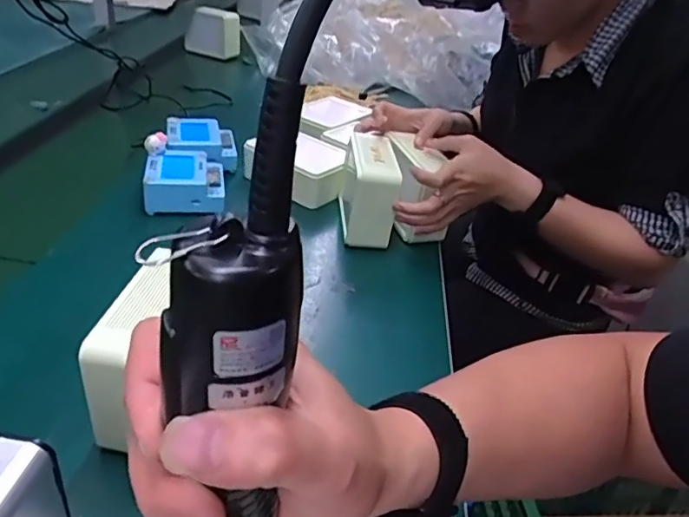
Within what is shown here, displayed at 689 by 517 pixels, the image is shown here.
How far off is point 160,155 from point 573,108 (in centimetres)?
54.8

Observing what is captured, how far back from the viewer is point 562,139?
2.744 ft

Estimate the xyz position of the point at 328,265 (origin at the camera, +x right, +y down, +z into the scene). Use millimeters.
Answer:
(-19, 8, 666)

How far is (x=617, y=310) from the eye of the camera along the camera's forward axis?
34.57 inches

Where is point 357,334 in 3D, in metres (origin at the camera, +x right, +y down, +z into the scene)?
(0.013, 0.078, 0.582)

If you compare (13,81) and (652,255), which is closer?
(652,255)

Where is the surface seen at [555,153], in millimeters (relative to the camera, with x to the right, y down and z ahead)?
(328, -164, 879)

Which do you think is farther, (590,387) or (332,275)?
(332,275)

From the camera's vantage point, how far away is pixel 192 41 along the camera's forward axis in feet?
4.567

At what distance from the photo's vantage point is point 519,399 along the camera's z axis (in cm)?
30.6

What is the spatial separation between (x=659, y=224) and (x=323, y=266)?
0.388 m

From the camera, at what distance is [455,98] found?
125.9cm

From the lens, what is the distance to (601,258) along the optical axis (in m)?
0.690

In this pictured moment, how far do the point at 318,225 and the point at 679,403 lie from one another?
0.508 meters

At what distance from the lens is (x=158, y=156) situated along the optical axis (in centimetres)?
73.4

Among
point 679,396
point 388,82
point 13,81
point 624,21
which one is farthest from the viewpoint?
point 388,82

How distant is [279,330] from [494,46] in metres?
1.293

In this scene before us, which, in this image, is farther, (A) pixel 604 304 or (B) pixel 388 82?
(B) pixel 388 82

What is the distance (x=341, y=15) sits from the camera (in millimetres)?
1236

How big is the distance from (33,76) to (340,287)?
0.743 metres

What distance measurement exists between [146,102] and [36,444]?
36.88 inches

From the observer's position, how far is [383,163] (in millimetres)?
672

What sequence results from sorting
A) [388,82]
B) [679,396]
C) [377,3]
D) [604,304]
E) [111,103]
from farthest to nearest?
[377,3]
[388,82]
[111,103]
[604,304]
[679,396]
